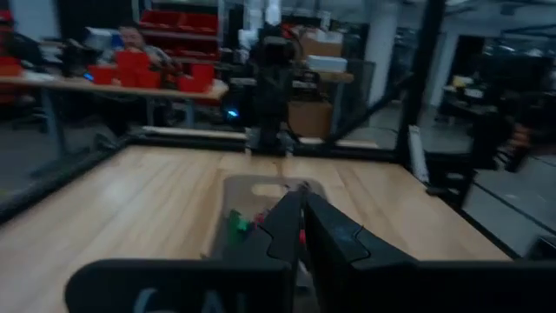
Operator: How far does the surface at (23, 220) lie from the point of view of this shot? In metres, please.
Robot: 0.400 metres.
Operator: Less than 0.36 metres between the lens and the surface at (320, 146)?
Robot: No.
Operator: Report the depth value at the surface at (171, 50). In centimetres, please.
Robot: 416.5 centimetres.
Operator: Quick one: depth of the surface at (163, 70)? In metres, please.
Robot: 2.260 metres.
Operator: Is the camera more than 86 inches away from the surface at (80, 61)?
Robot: Yes.
